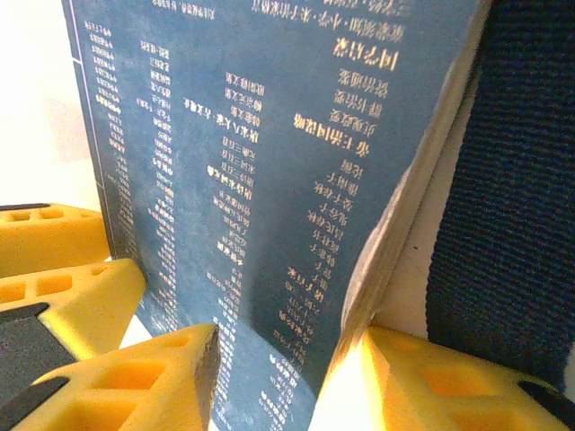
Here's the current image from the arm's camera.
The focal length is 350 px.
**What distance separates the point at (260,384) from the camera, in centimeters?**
10.3

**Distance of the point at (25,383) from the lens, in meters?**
0.103

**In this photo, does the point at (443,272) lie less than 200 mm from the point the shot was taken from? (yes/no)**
yes

